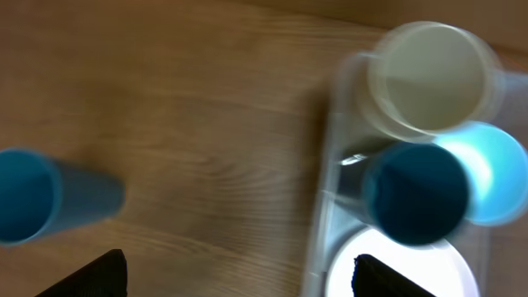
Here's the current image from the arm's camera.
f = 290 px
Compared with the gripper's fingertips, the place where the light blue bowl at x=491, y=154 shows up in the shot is higher.
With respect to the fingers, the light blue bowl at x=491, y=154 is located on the right.
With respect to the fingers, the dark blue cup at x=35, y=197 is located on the left.
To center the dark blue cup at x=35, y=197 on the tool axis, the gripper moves 9.4 inches left and 4.5 inches down.
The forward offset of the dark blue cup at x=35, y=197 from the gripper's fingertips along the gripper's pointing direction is 8.3 inches.
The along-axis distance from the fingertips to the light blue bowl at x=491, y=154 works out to 10.7 inches.
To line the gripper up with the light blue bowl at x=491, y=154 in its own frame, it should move 12.7 inches right and 3.4 inches down.
